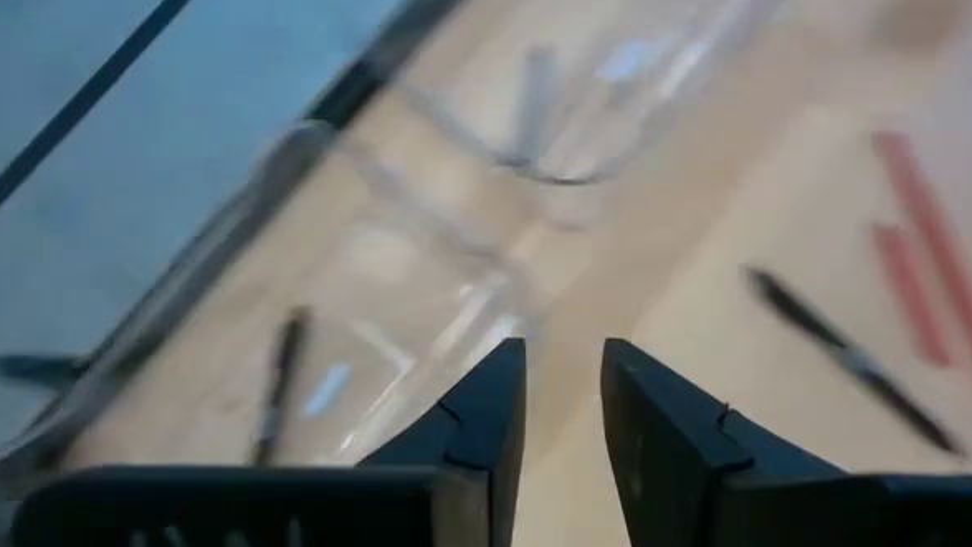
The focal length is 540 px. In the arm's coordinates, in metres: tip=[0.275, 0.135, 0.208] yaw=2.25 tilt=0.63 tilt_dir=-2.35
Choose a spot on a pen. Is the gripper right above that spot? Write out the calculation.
Pen: at (786, 303)
Where the gripper would land: (566, 408)
Gap right in the image ≈ 0.132 m
Gap up in the image ≈ 0.060 m
Image right, in the arm's axes = (cos(yaw), sin(yaw)) = (cos(2.25), sin(2.25)) = (-0.628, 0.778)
Image up, in the arm's axes = (-sin(yaw), cos(yaw)) = (-0.778, -0.628)
Move = gap right * image right + gap up * image up = 0.132 * (-0.628, 0.778) + 0.060 * (-0.778, -0.628) = (-0.130, 0.065) m
New position = tip + move = (0.275, 0.135) + (-0.130, 0.065) = (0.145, 0.200) m
Distance to move = sqrt((-0.130)^2 + 0.065^2) = 0.145 m
Lined up (within 0.02 m)? 0.145 >= 0.02, so no
